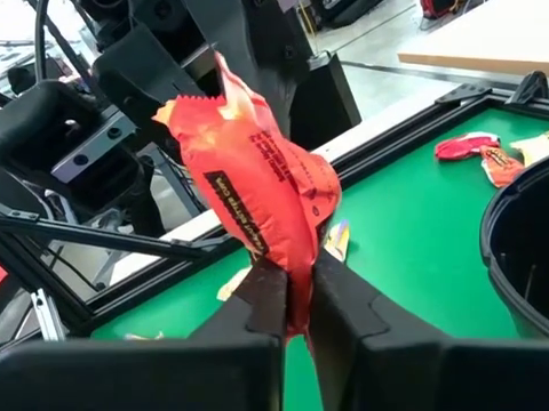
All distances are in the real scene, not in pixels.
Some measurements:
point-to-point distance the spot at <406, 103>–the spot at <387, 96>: 248.3 centimetres
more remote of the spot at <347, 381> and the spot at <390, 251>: The spot at <390, 251>
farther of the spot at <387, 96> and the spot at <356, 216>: The spot at <387, 96>
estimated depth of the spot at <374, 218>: 48.9 centimetres
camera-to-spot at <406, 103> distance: 70.3 centimetres
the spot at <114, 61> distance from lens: 15.0 centimetres
